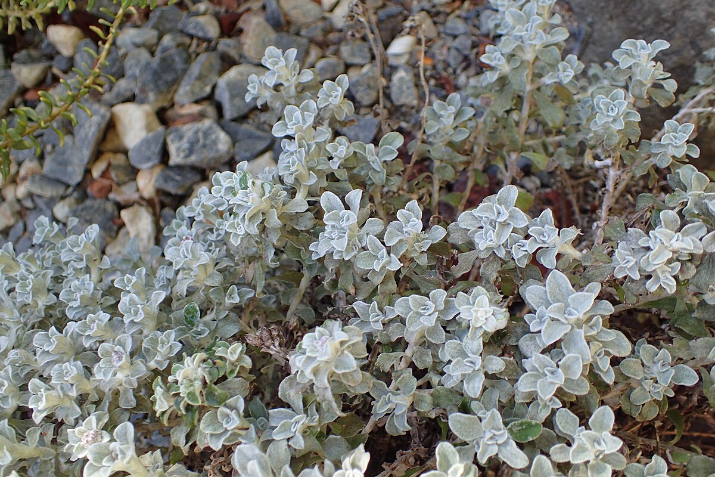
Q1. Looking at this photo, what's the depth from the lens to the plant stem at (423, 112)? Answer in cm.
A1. 41.5 centimeters

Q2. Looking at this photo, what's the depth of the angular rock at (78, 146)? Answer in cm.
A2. 48.1 centimeters

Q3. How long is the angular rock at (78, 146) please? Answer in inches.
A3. 1.8 inches

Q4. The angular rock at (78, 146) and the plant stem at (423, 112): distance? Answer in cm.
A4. 18.4 centimeters

